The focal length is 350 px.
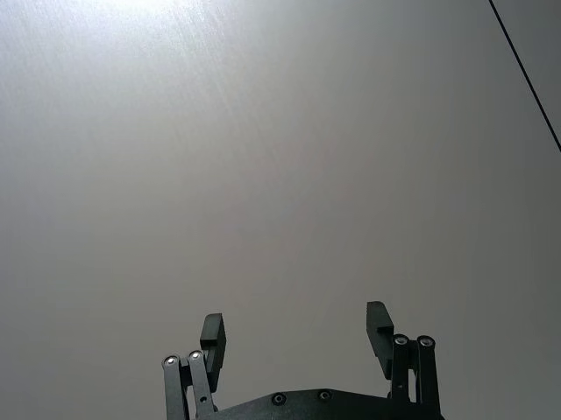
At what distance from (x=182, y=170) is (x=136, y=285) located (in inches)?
6.32

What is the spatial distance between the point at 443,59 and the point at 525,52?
0.392 feet

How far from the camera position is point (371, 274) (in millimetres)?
450

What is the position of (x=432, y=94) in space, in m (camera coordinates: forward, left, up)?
(0.480, -0.210, 0.155)

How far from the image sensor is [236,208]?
17.92 inches

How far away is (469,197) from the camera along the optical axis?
0.465 metres

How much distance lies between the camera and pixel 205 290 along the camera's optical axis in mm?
442

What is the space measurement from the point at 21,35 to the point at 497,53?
2.186ft

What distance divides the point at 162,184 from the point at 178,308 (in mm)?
162

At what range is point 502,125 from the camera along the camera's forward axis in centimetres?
47.7

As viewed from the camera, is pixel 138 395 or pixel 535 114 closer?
pixel 138 395

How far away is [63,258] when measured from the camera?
0.440 m

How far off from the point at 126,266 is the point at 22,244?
138mm

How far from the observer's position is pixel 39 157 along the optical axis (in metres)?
0.454

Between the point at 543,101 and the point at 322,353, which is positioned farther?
the point at 543,101

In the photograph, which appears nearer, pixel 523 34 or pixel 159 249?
pixel 159 249

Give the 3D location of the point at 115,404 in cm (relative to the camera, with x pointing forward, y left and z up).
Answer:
(42.2, 20.6, -24.7)

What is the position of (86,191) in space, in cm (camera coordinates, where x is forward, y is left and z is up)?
(45.1, 25.7, 1.8)

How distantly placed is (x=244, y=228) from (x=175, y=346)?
171mm

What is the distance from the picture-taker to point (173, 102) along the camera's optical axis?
46.8 cm

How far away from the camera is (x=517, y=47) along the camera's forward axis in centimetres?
49.0
